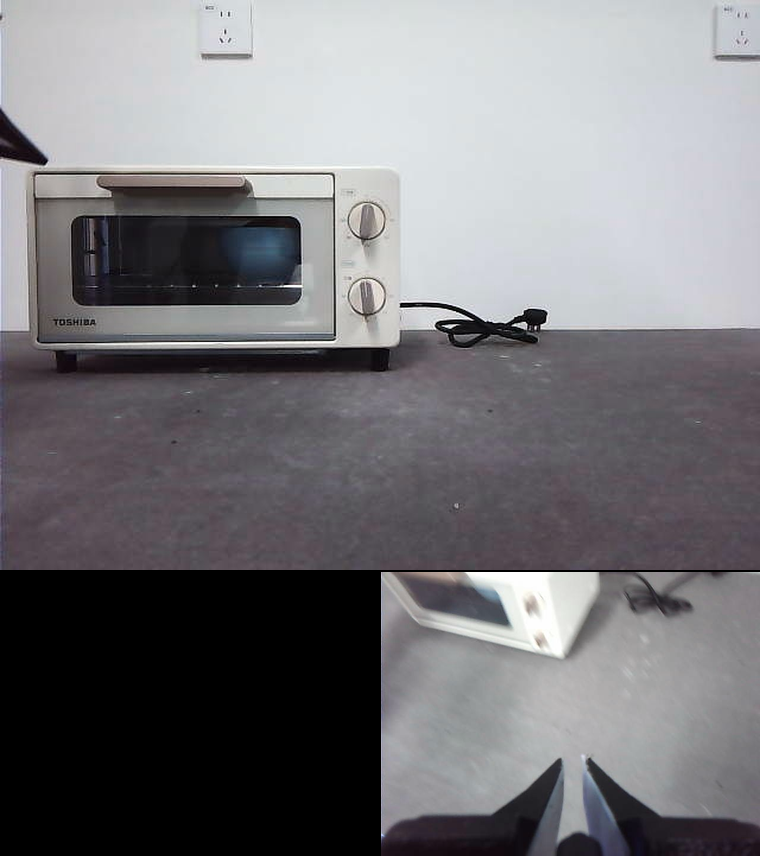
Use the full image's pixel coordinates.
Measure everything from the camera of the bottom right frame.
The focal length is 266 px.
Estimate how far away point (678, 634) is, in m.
0.55
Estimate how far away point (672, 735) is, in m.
0.45
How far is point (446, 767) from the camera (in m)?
0.45
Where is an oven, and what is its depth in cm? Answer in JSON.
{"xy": [508, 604], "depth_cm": 44.2}
